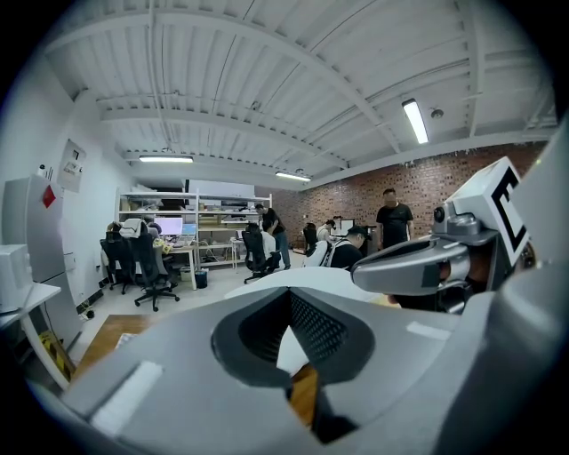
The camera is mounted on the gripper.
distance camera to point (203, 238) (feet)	10
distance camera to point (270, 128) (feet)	7
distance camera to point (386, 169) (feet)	10
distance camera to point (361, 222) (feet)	12
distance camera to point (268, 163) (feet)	12
